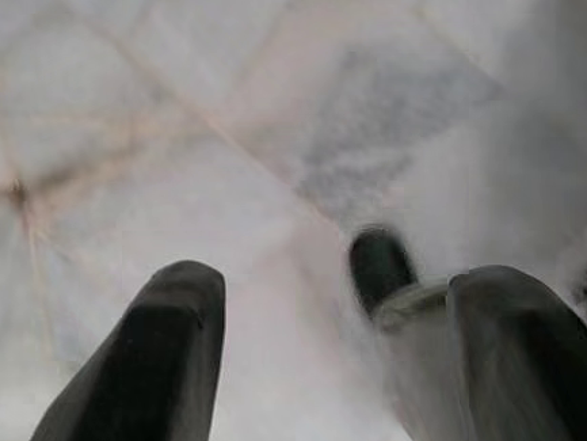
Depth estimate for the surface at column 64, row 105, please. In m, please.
Roughly 0.70 m
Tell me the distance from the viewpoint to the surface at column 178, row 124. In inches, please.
Roughly 27 in
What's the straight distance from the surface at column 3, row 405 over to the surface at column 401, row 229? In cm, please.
Roughly 55 cm
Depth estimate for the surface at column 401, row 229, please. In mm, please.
Roughly 660 mm
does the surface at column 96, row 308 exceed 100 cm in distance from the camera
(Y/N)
N
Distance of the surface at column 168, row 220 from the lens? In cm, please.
Roughly 68 cm
